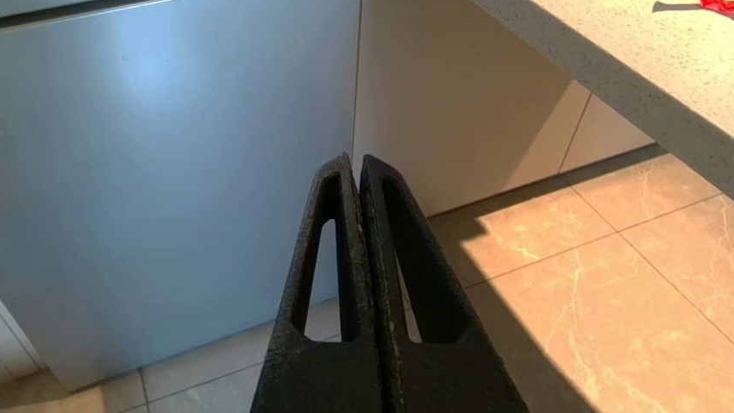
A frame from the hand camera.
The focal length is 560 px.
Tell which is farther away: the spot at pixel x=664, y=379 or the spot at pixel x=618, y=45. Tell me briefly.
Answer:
The spot at pixel x=664, y=379 sits farther back.
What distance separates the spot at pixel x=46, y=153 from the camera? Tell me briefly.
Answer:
Looks like 71.0 centimeters.
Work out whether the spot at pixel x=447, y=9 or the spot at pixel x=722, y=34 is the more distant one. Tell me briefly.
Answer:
Probably the spot at pixel x=447, y=9.
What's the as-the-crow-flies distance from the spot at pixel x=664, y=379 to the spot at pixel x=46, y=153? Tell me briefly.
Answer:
They're about 124.4 centimeters apart.
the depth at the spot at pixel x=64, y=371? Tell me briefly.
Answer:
I'd estimate 104.2 centimeters.
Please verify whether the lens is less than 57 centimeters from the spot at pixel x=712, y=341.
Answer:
no
